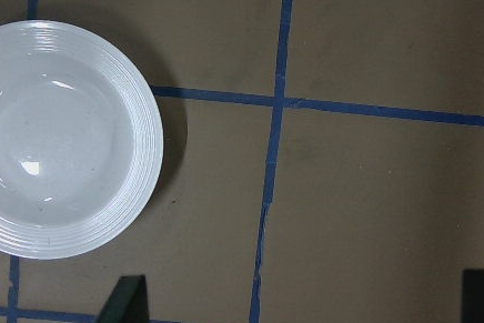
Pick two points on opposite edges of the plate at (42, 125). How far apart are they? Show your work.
Actual span ≈ 22.3 cm
Edge pixels: (41, 21), (41, 258)
Span in pixels = 258 - 21 = 237 px
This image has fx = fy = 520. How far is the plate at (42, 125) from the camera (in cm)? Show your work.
Depth = focal length × actual span / span in pixels = 520 × 22.3 / 237 = 48.9 cm
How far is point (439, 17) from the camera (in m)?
0.51
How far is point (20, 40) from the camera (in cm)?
47.2
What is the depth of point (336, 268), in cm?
52.6
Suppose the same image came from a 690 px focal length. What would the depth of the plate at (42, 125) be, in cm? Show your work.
Depth = focal length × actual span / span in pixels = 690 × 22.3 / 237 = 64.9 cm
